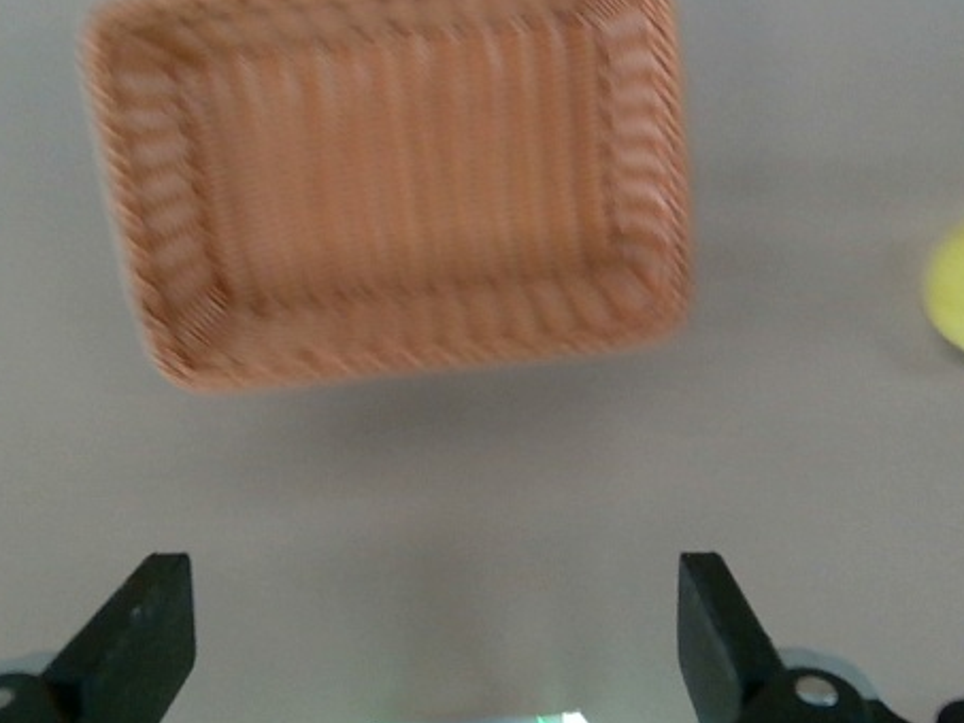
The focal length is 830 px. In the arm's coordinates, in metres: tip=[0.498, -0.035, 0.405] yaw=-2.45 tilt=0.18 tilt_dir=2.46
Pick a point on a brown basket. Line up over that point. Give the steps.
Brown basket: pixel (405, 166)
Where the gripper would land: (451, 194)
Offset right in the image: about -0.030 m
Offset up in the image: about 0.018 m
Image right, in the arm's axes = (cos(yaw), sin(yaw)) = (cos(-2.45), sin(-2.45)) = (-0.770, -0.638)
Image up, in the arm's axes = (-sin(yaw), cos(yaw)) = (0.638, -0.770)
Move = offset right * image right + offset up * image up = -0.030 * (-0.770, -0.638) + 0.018 * (0.638, -0.770) = (0.035, 0.005) m
Goal = tip + move = (0.498, -0.035) + (0.035, 0.005) = (0.533, -0.030) m
Length of the move = sqrt(0.035^2 + 0.005^2) = 0.035 m
Lined up before the move (within 0.02 m)? 0.035 >= 0.02, so no
